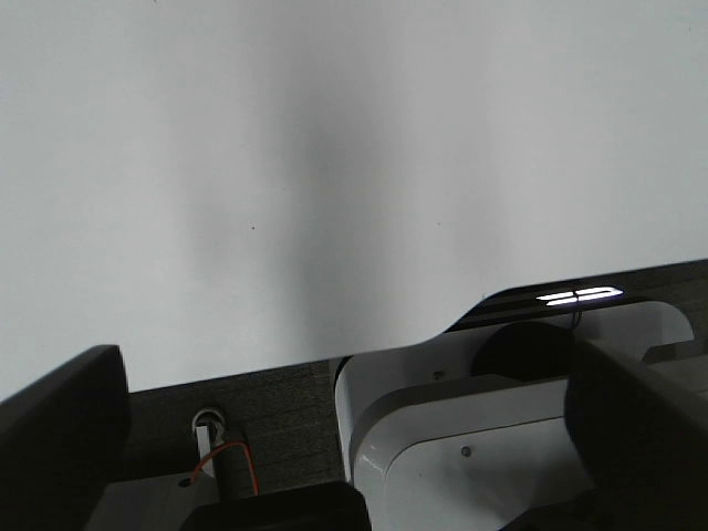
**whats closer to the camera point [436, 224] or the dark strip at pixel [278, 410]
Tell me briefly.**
Going with point [436, 224].

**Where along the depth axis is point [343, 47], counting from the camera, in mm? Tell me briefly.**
The camera is 291 millimetres from point [343, 47].

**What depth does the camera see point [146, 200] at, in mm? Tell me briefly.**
The camera is 292 millimetres from point [146, 200].

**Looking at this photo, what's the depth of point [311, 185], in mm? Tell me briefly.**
Looks like 301 millimetres.

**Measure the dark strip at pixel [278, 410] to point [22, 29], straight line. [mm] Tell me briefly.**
Straight line: 1077 millimetres.

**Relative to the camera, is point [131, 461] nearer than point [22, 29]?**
no

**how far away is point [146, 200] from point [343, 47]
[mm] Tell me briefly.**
Somewhere around 133 millimetres.

